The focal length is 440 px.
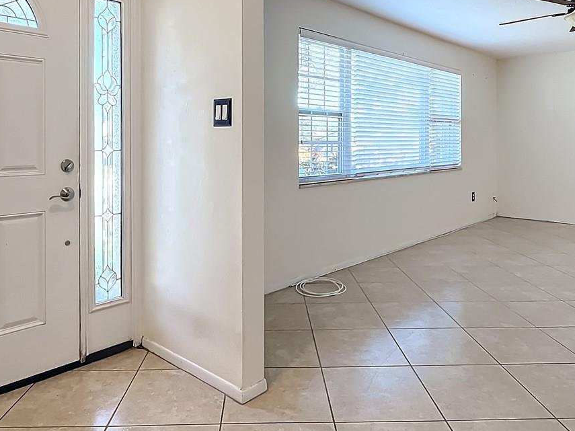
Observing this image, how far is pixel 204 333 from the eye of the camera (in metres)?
2.29

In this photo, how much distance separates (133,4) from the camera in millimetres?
2382

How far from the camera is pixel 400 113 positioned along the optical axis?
4.92 meters

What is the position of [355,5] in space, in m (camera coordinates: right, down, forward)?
(0.64, -2.00, 4.01)

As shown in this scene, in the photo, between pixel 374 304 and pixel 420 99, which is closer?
pixel 374 304

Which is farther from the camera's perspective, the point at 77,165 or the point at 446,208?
the point at 446,208

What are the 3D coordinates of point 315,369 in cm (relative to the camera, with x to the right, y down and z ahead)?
(14, 80, 246)

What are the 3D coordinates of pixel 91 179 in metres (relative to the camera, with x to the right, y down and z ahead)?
(-1.08, -0.21, 2.37)

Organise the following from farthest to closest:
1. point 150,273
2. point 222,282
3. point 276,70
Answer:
point 276,70, point 150,273, point 222,282

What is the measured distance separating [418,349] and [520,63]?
564 cm

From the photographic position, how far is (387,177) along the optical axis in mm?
4759

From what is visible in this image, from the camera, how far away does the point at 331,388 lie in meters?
2.28

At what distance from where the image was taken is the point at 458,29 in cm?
494

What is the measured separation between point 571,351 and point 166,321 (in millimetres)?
2315

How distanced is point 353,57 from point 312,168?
1239mm

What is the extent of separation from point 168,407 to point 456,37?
17.0 ft

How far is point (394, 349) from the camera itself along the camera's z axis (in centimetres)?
269

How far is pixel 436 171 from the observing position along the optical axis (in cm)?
564

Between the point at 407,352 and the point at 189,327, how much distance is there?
1.25 meters

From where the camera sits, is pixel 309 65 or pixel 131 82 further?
pixel 309 65

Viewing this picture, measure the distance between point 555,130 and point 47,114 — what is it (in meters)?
6.67

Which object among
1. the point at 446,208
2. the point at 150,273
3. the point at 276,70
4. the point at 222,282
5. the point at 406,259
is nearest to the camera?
the point at 222,282

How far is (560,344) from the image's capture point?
277 centimetres
